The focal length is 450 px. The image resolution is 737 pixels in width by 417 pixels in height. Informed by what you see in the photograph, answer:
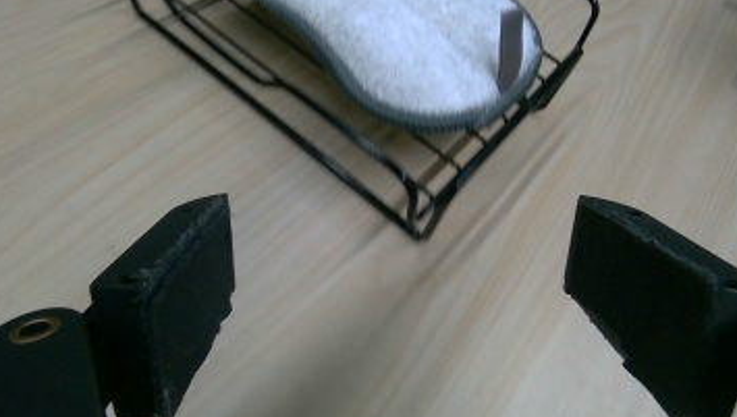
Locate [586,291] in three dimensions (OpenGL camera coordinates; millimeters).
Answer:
(43, -16, -89)

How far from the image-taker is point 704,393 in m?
0.067

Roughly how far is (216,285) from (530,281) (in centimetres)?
14.1

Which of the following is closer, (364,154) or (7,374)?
(7,374)

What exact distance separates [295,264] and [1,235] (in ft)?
0.363

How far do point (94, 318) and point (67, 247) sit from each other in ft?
0.421

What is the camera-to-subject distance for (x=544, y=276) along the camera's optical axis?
19.0cm

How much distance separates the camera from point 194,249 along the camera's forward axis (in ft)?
0.247

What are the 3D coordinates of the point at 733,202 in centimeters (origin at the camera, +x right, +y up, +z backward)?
(18.4, 0.3, -22.8)

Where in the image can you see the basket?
(420, 216)

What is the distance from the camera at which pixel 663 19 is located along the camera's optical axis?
0.308 meters

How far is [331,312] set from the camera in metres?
0.169

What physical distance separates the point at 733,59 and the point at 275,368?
34.1 centimetres

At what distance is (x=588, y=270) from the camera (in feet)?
0.291

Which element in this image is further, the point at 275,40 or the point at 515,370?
the point at 275,40

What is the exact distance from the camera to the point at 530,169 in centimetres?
21.9

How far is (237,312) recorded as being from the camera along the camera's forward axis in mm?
164

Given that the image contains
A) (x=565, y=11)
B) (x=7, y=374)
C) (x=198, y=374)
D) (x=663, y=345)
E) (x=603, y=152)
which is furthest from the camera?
(x=565, y=11)
